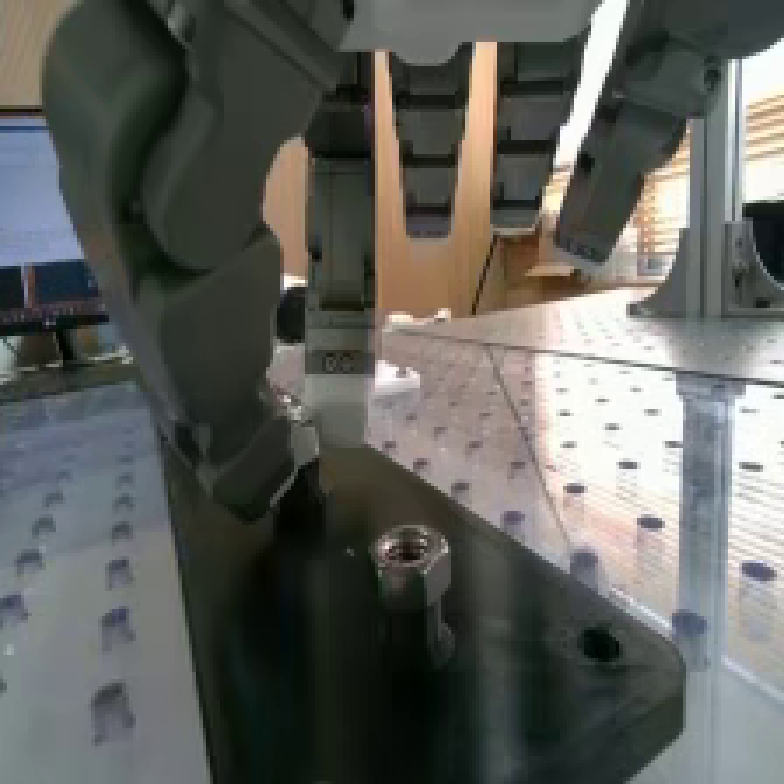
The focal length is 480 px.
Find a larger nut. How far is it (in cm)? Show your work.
Pixel: (411, 565)
Edge pixels: (376, 568), (449, 568)
Size in pixels = 449 − 376 = 73 px
Physical size ≈ 1.2 cm
Distance from the camera = focal length × physical size / size in pixels = 480 × 1.2 / 73 = 7.9 cm
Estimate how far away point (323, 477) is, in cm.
15.3
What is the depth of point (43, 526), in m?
0.163
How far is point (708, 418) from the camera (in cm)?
18.9
